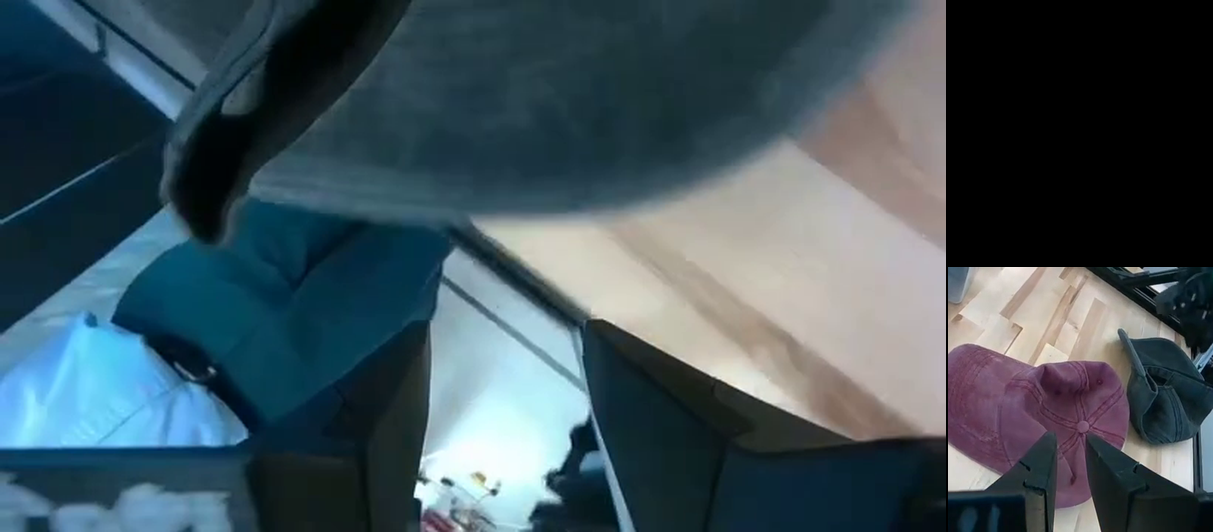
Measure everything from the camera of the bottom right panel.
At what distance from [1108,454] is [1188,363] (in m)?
0.448

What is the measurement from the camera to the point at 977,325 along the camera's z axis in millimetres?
351

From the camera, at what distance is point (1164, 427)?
42.9 centimetres

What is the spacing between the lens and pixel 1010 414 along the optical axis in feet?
0.860

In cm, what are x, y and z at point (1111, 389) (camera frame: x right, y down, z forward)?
(4.1, -1.4, 33.9)

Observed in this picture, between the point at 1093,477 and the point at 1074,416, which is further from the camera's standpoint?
the point at 1074,416

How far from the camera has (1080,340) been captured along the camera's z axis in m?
0.469

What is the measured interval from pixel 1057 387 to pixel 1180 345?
452mm

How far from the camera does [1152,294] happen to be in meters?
0.635

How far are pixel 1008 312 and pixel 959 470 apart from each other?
0.274 m

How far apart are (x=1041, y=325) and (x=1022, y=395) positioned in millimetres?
206

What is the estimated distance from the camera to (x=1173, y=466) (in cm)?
44.1

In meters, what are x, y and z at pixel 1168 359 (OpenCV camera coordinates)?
(0.169, -0.078, 0.488)

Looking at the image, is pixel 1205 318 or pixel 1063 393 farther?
pixel 1205 318

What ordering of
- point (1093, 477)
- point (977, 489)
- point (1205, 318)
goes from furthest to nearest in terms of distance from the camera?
1. point (1205, 318)
2. point (977, 489)
3. point (1093, 477)

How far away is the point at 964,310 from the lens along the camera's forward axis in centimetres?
35.0

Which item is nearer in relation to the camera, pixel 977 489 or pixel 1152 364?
pixel 977 489

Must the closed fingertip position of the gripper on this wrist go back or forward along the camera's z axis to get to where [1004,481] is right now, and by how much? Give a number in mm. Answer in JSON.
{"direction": "back", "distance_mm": 48}

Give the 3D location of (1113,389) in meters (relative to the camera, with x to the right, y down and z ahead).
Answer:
(0.044, -0.014, 0.340)

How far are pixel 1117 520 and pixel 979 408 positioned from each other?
22.6 centimetres

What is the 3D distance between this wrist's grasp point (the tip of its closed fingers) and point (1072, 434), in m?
0.203

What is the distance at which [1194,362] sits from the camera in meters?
0.560

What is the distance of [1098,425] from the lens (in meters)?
0.324

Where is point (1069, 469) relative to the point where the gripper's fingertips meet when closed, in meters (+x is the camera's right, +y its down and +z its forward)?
(-0.012, 0.067, 0.190)

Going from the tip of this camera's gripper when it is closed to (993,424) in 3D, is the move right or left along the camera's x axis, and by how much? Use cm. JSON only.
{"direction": "left", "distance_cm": 9.5}

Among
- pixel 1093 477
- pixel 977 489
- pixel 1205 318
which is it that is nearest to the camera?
pixel 1093 477

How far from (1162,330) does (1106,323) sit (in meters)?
0.180
